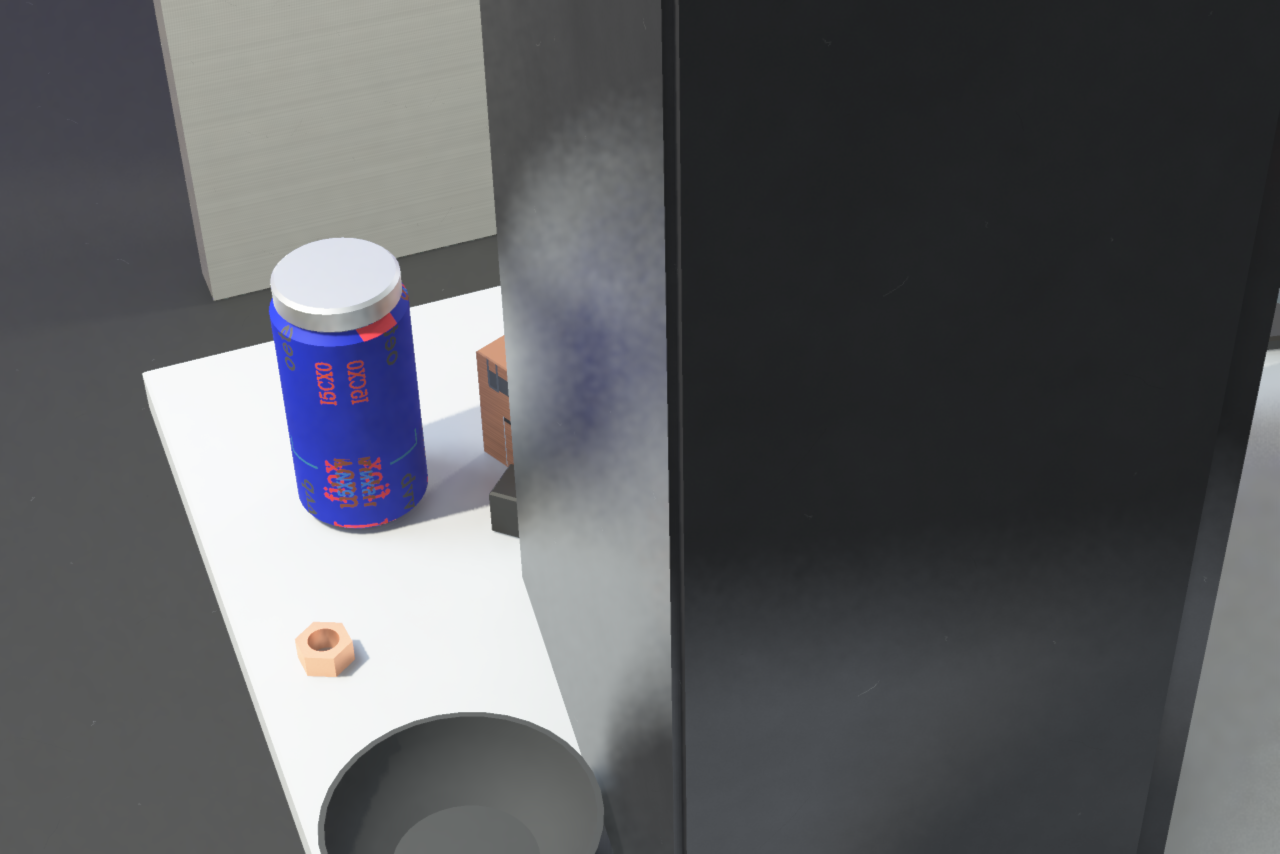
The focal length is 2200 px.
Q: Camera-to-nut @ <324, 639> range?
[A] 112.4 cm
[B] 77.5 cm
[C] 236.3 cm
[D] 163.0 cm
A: A
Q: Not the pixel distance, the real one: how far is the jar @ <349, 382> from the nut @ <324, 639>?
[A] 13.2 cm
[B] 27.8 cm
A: A
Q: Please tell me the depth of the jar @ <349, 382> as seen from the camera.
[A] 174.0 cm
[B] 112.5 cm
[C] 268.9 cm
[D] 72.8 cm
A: B
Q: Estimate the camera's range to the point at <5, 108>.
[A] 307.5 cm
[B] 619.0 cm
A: A
